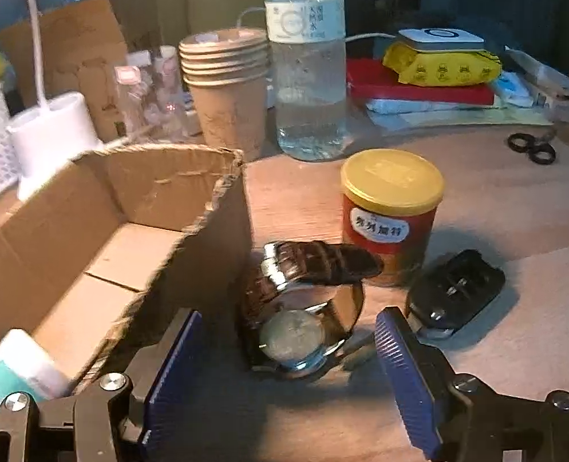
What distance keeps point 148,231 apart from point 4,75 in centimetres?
26.4

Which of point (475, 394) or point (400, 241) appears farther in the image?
point (400, 241)

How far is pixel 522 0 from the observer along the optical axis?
1.492 feet

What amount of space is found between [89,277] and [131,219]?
0.06 m

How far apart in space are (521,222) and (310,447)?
22.1 cm

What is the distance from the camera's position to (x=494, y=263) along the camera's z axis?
0.670ft

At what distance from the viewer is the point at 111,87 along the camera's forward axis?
32.0 centimetres

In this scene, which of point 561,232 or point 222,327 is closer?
point 222,327

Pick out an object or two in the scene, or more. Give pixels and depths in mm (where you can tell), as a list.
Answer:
- wristwatch (300, 310)
- water bottle (305, 35)
- yellow lid (391, 212): 166 mm
- black car key (457, 293): 168 mm

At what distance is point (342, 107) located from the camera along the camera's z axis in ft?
0.94

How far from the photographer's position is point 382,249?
0.601 feet

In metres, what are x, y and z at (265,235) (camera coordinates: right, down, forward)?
(-0.013, 0.003, 0.241)

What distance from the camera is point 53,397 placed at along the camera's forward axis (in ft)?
0.41

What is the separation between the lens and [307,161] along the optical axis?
1.020ft

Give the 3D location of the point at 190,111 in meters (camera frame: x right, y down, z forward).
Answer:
(-0.090, -0.114, 0.316)

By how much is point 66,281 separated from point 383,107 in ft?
1.15

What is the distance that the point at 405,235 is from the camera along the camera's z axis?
0.17m

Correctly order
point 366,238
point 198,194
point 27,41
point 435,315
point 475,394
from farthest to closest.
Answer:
1. point 27,41
2. point 198,194
3. point 366,238
4. point 435,315
5. point 475,394
